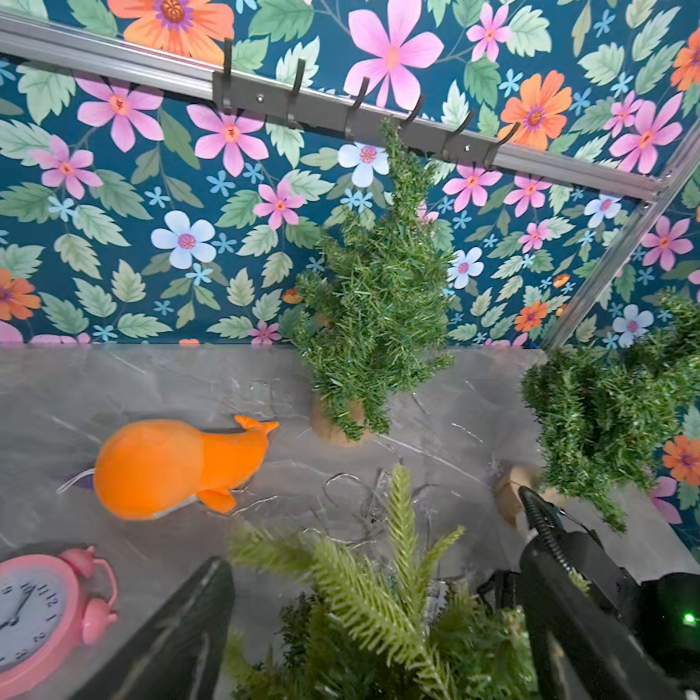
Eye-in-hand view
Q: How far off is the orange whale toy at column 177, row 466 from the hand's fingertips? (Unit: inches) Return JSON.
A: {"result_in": 17.1}
